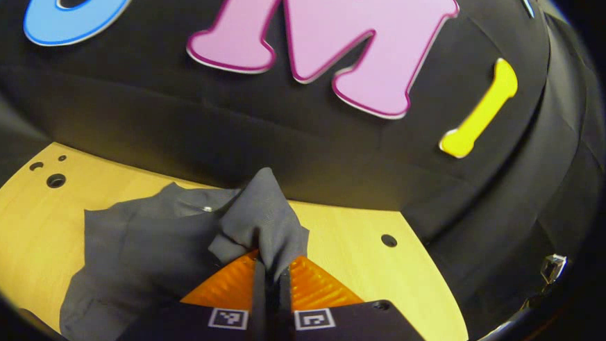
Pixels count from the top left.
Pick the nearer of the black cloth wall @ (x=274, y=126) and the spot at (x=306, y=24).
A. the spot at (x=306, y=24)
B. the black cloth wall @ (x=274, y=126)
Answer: A.
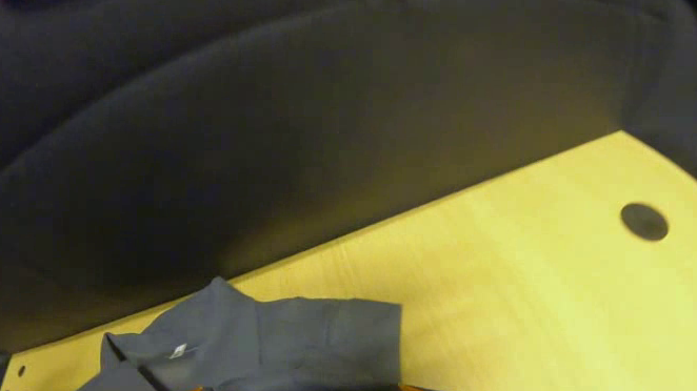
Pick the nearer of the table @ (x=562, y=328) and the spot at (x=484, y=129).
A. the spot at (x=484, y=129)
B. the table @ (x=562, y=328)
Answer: B.
